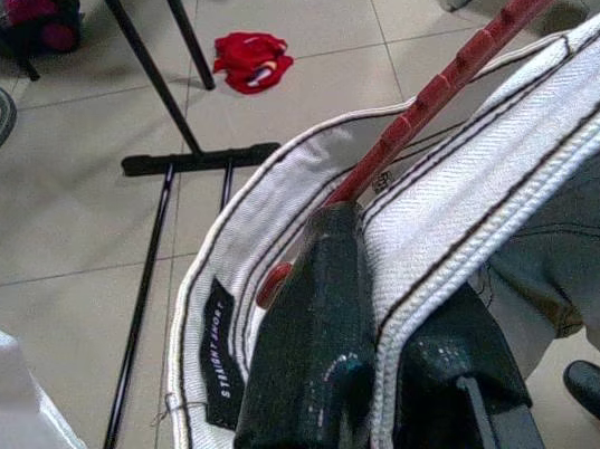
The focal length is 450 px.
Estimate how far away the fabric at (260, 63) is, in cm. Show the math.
True size: about 19.4 cm
Opposite edges: (215, 63), (292, 63)
Size in the image = 292 - 215 = 77 px
Depth = focal length * true size / size in the image = 450 * 19.4 / 77 = 113.4 cm
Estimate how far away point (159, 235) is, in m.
0.905
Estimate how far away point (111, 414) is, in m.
0.734
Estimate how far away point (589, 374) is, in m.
0.704
